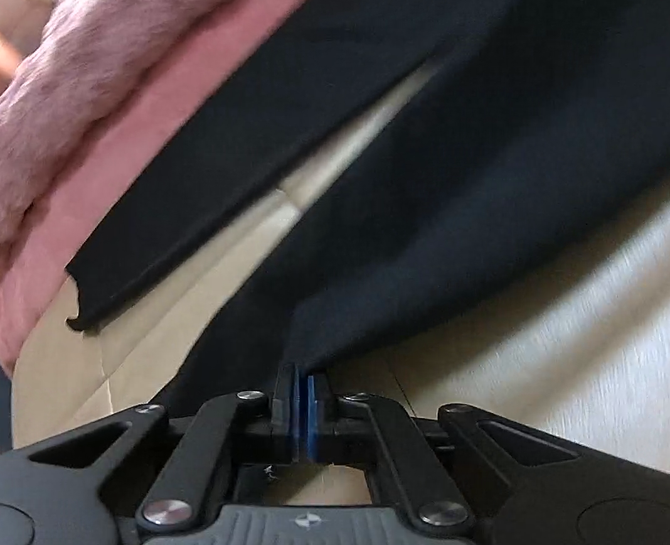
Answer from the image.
Tell me how far it is between the point at column 143, row 316 and the pink sheet at column 154, row 115. Use a full sentence.
=> The estimated distance from the pink sheet at column 154, row 115 to the point at column 143, row 316 is 18.8 centimetres.
Does the camera see the fluffy pink blanket at column 104, row 65 at a greater distance than the cream leather sofa seat at column 618, row 285?
=> yes
What's the distance from my viewpoint to the pink sheet at column 154, row 115? Use a full sentence.
=> The distance between the lens and the pink sheet at column 154, row 115 is 37.7 centimetres.
Please verify whether the lens is less than 70 centimetres from the point at column 106, row 71.
=> yes
Give me the depth of the point at column 127, row 179. Use a full sentence.
=> In this image, the depth of the point at column 127, row 179 is roughly 38.7 centimetres.
Measure the point at column 106, row 71 to the fluffy pink blanket at column 104, row 65, straight line. Use a full sentence.
=> The point at column 106, row 71 and the fluffy pink blanket at column 104, row 65 sit about 0.6 centimetres from each other.
